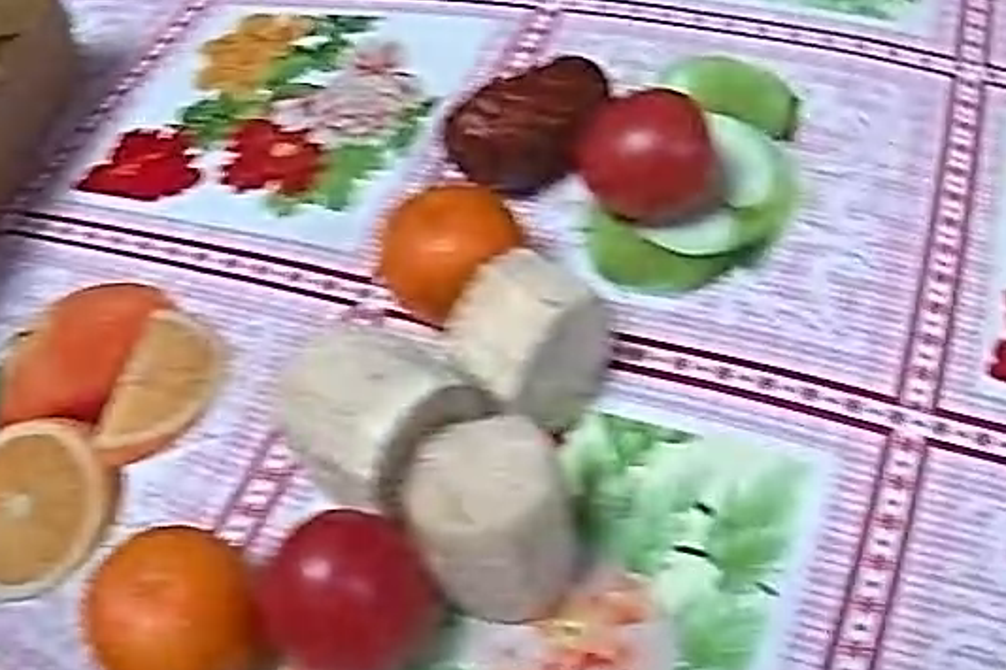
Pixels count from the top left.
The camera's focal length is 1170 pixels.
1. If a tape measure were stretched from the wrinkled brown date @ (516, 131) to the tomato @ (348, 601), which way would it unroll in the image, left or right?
left
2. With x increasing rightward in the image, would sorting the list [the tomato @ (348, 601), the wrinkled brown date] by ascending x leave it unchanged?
yes
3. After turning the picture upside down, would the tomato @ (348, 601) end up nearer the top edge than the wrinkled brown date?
yes
